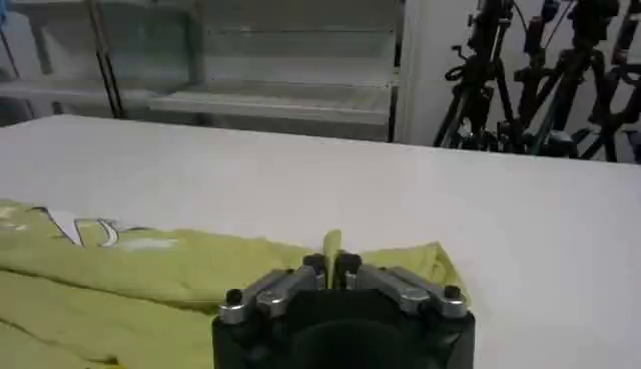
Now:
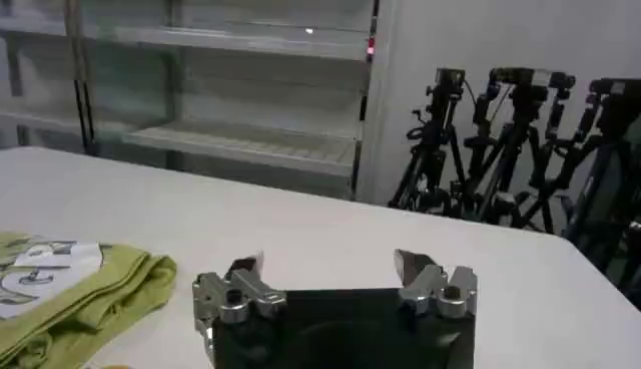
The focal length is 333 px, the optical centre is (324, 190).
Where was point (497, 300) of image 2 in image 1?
[583, 239]
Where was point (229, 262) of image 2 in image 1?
[269, 212]
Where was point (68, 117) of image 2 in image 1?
[96, 90]
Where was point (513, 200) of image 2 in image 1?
[570, 138]
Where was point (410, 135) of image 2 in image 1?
[448, 76]
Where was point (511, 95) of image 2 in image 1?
[570, 15]
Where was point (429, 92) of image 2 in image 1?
[471, 22]
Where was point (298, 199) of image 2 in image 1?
[336, 146]
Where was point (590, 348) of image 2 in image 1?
out of view
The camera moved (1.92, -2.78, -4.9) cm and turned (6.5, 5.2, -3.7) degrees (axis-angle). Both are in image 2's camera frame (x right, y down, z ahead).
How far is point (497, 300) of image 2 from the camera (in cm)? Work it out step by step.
Match in image 1: (583, 239)
Lens distortion: small
With the camera's turn undone = (583, 239) rotated by (-6.5, -5.2, 3.7) degrees = (539, 289)
Shift in x = 539 − 497 = 42 px
Pixels from centre = 539 − 324 = 215 px
Depth = (focal length × move right − pixels from centre × move ahead) / shift = (333 × 1.92 − 215 × (-4.9)) / 42 = (639.36 − (-1053.5)) / 42 = 1692.86 / 42 = 40.3 cm
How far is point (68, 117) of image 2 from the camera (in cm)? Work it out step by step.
Match in image 1: (96, 90)
Lens distortion: small
With the camera's turn undone = (96, 90) rotated by (-6.5, -5.2, 3.7) degrees = (63, 109)
Shift in y = 109 − 117 = -8 px, too small to triangulate
Estimated depth ≈ 142.5 cm
